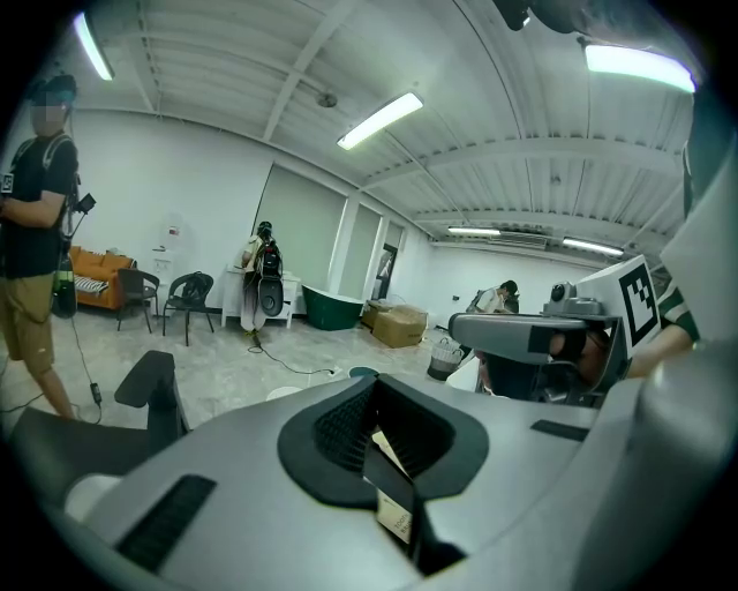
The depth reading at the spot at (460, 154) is 169cm.
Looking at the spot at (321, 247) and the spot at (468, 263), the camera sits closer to the spot at (321, 247).
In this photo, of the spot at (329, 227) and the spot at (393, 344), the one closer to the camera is the spot at (393, 344).
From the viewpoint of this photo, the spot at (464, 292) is 456cm away.
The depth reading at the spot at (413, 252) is 478cm.
